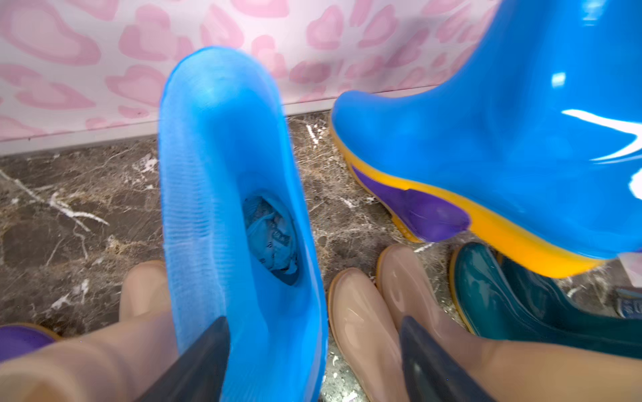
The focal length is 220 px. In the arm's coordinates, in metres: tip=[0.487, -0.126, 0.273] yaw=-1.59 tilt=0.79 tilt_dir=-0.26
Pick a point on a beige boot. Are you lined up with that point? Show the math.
Beige boot: at (364, 332)
Where the gripper would land, going straight down: (273, 289)
Error right in the image ~ 0.120 m
Error up in the image ~ -0.051 m
Image right, in the arm's axes = (cos(yaw), sin(yaw)) = (cos(-1.59), sin(-1.59)) = (-0.019, -1.000)
Image up, in the arm's axes = (-sin(yaw), cos(yaw)) = (1.000, -0.019)
Move = error right * image right + error up * image up = 0.120 * (-0.019, -1.000) + (-0.051) * (1.000, -0.019) = (-0.053, -0.119) m
Goal = tip + move = (0.487, -0.126) + (-0.053, -0.119) = (0.434, -0.245) m
Distance to move = sqrt((-0.053)**2 + (-0.119)**2) = 0.130 m
Lined up (within 0.02 m)? 0.130 >= 0.02, so no
